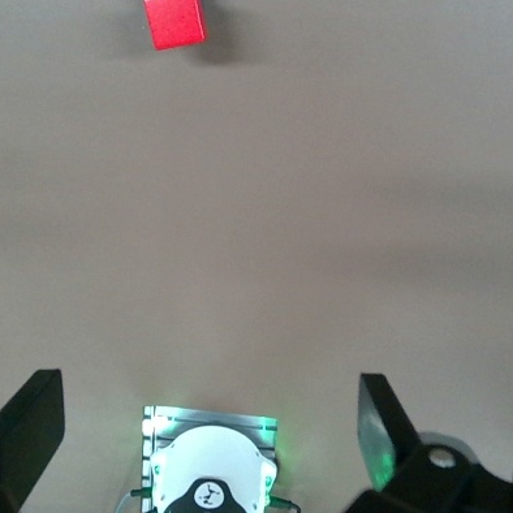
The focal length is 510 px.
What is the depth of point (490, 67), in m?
0.566
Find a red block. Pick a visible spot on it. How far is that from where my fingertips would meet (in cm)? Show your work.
Where the fingertips would meet: pixel (216, 386), depth ≈ 16.4 cm
Red block: pixel (175, 12), depth ≈ 47.1 cm
Forward = object depth − fingertip depth = 47.1 − 16.4 = 30.7 cm
Right of the fingertips ≈ -5.9 cm
Down from the fingertips ≈ -23.8 cm
Total distance = √(forward² + right² + down²) = √(30.7² + (-5.9)² + (-23.8)²) = 39.3 cm
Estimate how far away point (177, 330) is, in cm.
68.6
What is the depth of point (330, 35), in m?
0.562
